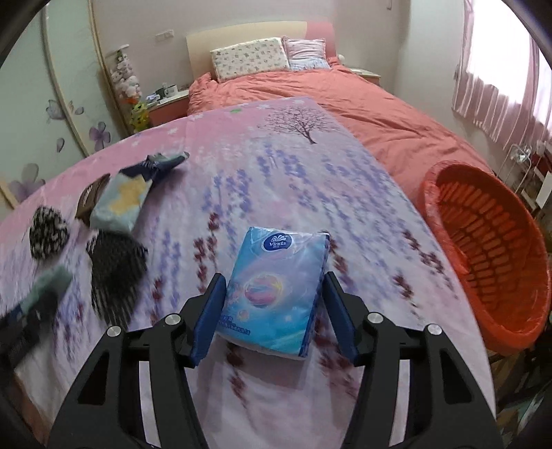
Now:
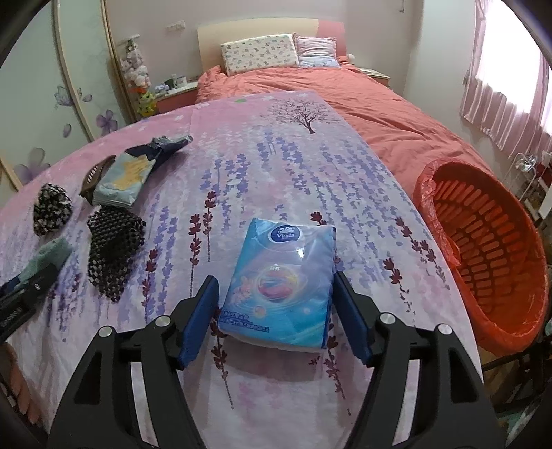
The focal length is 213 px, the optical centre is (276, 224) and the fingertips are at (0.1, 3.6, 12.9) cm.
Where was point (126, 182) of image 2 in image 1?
[124, 206]
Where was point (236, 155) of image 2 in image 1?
[236, 171]
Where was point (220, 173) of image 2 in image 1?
[221, 192]
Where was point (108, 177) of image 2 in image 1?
[104, 201]
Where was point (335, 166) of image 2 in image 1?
[339, 180]
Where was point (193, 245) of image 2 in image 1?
[200, 272]
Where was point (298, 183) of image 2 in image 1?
[304, 200]
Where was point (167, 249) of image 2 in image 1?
[173, 277]
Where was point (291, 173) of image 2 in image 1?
[295, 189]
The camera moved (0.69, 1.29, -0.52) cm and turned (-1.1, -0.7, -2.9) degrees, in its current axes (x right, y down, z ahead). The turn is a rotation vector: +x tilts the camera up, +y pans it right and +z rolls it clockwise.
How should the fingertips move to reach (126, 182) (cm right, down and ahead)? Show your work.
Match in image 1: (124, 206)
Lens distortion: too large to triangulate
Estimated depth ≈ 15.5 cm
Right of the camera ≈ -13.5 cm
Down from the camera ≈ -3.8 cm
Offset = (right, down, depth) − fingertips = (-13.5, -3.8, 15.5) − (0.1, 3.6, 12.9) = (-13.6, -7.4, 2.6) cm
Between the fingers? no
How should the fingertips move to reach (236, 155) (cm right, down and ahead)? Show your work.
Match in image 1: (236, 171)
Lens distortion: too large to triangulate
Estimated depth ≈ 21.0 cm
Right of the camera ≈ -4.1 cm
Down from the camera ≈ -7.2 cm
Offset = (right, down, depth) − fingertips = (-4.1, -7.2, 21.0) − (0.1, 3.6, 12.9) = (-4.2, -10.8, 8.1) cm
Between the fingers? no
